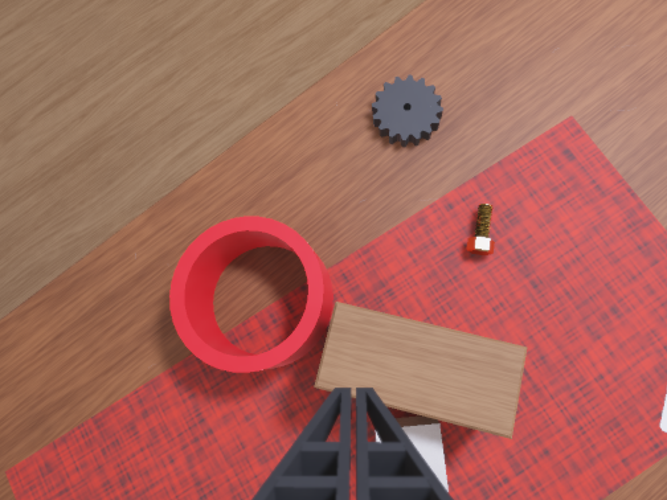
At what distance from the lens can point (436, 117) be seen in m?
0.34

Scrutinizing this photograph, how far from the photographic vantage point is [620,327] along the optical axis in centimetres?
30.6

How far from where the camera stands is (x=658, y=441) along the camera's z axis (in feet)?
0.95

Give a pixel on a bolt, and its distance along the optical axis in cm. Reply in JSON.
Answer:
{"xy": [482, 233], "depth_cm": 31.8}

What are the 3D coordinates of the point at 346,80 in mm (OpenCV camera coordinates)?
(10, -131, 367)

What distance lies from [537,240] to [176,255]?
0.26 metres

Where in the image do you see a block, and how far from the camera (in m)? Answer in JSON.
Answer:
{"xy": [424, 368], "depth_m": 0.251}

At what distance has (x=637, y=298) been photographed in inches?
12.14

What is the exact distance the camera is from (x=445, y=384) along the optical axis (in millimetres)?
248

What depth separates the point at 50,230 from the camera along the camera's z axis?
3.451 feet

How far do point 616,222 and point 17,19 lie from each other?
1.38m

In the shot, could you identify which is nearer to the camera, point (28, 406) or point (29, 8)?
point (28, 406)

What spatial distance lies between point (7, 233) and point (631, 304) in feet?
3.84

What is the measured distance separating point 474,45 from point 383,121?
0.10 meters

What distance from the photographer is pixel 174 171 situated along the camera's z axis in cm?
104.5

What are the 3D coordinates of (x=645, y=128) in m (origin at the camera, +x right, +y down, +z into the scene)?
(0.224, -0.087, 0.331)

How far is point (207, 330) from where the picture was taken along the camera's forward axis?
31.3 centimetres

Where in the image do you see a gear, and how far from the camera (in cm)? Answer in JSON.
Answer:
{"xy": [406, 111], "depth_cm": 34.2}
